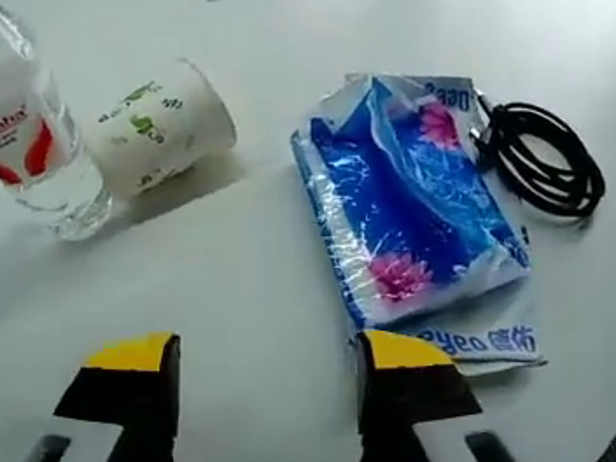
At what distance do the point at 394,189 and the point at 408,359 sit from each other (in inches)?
4.49

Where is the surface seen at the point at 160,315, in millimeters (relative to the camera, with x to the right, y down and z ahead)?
(-77, 47, 182)

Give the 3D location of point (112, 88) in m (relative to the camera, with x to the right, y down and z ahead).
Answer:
(-0.180, -0.128, 0.288)

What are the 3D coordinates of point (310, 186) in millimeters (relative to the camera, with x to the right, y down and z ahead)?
(2, -25, 203)

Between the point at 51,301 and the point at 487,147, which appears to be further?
the point at 487,147

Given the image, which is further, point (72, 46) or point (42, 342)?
point (72, 46)

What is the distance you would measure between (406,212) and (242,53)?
0.755ft

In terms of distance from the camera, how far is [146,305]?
0.185m

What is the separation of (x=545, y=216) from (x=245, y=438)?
0.736ft

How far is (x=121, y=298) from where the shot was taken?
0.610 feet

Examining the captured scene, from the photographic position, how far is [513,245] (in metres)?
0.189

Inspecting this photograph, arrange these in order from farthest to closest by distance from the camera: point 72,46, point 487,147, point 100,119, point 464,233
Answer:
point 72,46 > point 487,147 > point 100,119 > point 464,233

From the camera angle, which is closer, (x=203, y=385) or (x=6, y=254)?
(x=203, y=385)

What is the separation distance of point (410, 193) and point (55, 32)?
0.513 metres

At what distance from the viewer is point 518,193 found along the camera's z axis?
0.212m

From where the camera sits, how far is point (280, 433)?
154 millimetres

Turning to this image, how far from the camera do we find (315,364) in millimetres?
172

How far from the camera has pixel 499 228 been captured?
19.4cm

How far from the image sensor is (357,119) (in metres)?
0.211

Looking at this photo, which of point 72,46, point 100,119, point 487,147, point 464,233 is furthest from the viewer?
point 72,46

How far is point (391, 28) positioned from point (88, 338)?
1.258 feet

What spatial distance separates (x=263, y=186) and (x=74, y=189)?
0.377 feet

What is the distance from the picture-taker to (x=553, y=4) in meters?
0.435
